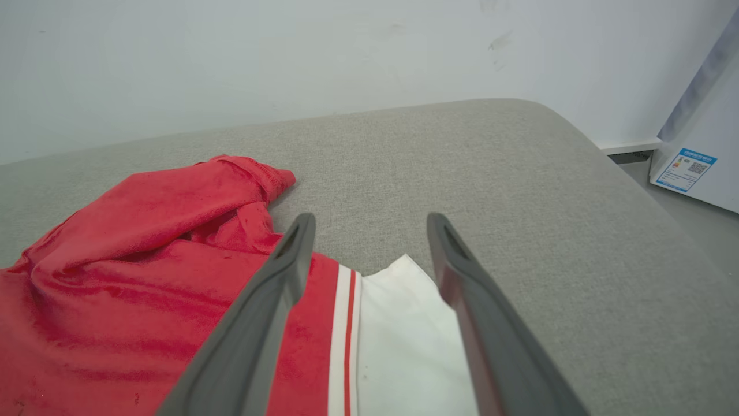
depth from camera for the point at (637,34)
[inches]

about 21.5 in

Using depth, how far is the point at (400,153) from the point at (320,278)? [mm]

about 186 mm

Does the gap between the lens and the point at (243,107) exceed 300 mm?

yes

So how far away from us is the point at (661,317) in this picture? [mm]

about 186 mm

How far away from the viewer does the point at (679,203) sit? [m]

about 0.667 m

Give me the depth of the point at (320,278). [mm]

about 209 mm

